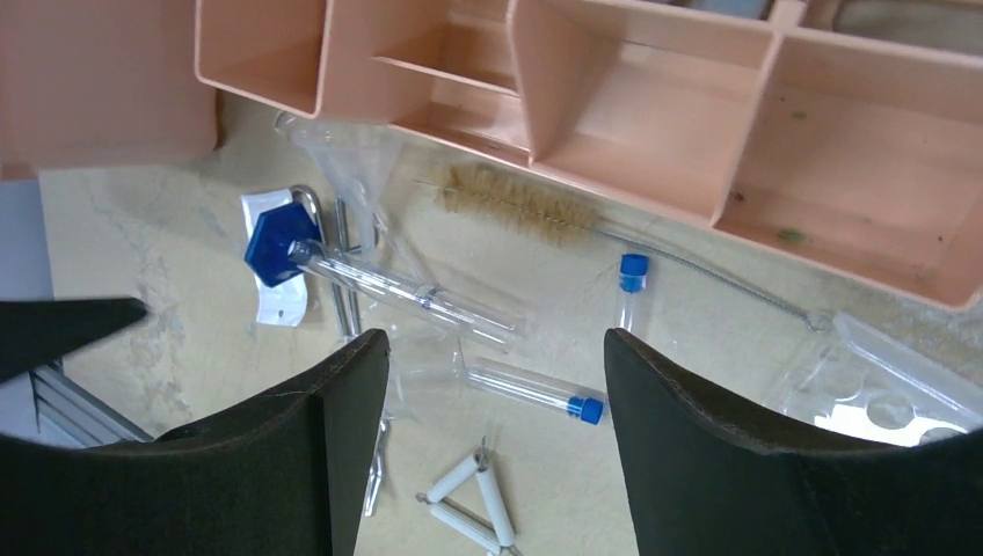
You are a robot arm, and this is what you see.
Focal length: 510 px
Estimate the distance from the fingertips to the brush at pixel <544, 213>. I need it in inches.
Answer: Close to 5.1 in.
